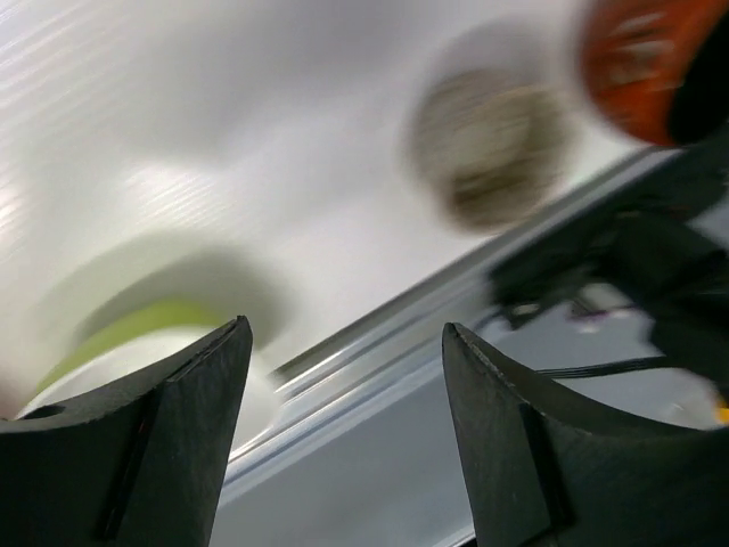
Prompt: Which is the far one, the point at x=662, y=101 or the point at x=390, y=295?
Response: point at x=390, y=295

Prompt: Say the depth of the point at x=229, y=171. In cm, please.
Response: 19.5

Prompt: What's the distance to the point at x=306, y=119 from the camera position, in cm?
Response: 19.2

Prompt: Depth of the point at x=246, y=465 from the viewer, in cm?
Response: 33.8

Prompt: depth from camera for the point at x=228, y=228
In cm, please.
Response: 21.2

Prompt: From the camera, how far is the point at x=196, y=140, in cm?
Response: 18.2

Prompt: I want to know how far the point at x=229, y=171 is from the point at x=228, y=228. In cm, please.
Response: 2.9

